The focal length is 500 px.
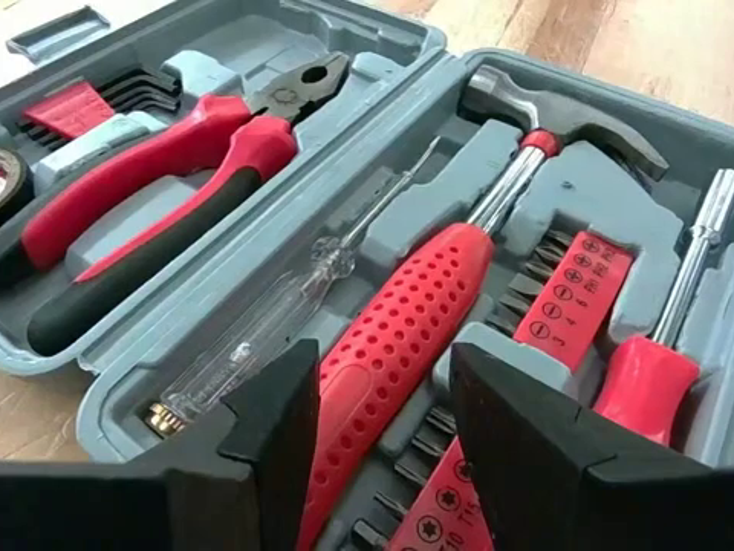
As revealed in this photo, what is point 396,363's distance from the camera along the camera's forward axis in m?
0.126

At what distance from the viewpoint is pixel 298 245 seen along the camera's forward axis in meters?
0.145

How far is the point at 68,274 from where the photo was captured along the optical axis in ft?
0.488

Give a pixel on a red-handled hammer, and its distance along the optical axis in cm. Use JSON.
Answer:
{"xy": [456, 260], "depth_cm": 14.7}

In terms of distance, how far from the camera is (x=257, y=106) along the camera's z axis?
0.187m

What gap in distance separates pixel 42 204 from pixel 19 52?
3.47 inches

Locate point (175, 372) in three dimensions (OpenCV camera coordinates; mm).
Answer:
(-47, 24, 118)

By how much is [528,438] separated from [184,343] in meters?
0.082

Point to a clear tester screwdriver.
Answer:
(274, 312)

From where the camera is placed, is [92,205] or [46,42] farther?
[46,42]

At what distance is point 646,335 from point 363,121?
0.114 meters

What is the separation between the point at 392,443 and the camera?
0.393ft

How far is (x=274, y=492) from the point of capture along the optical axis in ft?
0.220

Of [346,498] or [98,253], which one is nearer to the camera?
[346,498]

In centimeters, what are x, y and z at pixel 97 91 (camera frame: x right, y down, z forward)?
(-11.2, -7.7, 19.8)

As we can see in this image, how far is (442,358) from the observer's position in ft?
0.430

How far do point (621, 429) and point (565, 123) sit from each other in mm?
152

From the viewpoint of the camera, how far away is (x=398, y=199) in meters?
0.163

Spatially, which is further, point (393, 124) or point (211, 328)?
point (393, 124)
